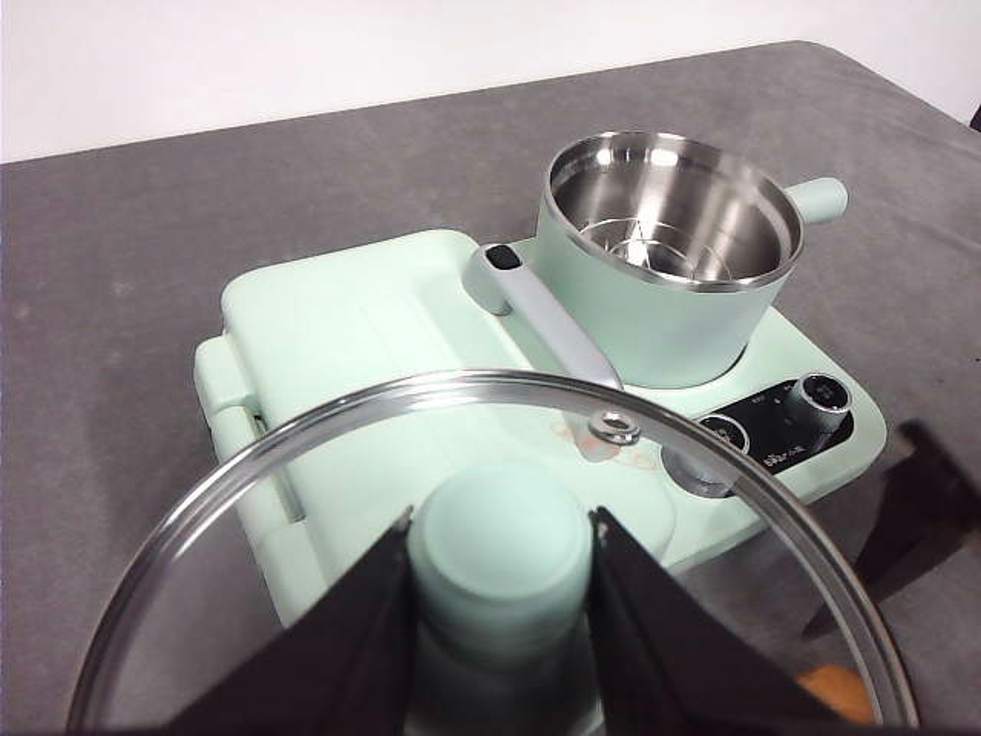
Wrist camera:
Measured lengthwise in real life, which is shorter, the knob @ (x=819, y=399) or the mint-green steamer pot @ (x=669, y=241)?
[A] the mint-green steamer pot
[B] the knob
B
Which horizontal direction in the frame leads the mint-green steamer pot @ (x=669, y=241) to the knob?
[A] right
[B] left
A
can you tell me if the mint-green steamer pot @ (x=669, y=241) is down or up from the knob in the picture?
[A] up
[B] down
A
